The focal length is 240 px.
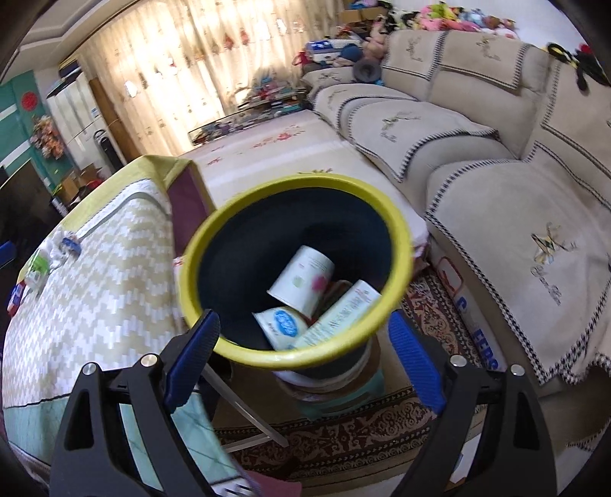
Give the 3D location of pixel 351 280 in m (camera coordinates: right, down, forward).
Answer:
(0.073, 0.045, 0.345)

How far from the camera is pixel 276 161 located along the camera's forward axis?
4.625 feet

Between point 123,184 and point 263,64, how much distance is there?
2.601 metres

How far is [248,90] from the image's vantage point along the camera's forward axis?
2.233 m

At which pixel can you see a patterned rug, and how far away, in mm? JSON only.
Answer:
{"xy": [363, 431], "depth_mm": 573}

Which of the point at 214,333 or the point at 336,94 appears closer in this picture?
the point at 214,333

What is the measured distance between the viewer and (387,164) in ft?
2.936

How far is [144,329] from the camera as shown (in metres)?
0.164

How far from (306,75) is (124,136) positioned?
86.14 inches

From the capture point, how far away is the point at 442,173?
2.025ft

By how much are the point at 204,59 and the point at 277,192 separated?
2.778m

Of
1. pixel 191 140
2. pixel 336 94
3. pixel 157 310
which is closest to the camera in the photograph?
pixel 157 310

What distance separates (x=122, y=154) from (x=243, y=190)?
6.402ft

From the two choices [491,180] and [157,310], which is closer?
[157,310]

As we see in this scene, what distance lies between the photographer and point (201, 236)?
26.2 cm

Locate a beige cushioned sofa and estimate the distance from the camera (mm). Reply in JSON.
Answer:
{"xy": [476, 146], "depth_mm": 650}

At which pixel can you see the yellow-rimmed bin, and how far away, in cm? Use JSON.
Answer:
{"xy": [396, 229], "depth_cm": 20.3}

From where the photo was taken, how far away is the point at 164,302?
8.23 inches

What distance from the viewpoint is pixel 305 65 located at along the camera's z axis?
68.87 inches

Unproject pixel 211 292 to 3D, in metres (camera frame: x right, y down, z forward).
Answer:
(-0.106, 0.049, 0.256)

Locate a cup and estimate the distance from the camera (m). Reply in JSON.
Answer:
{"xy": [302, 276], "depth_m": 0.319}
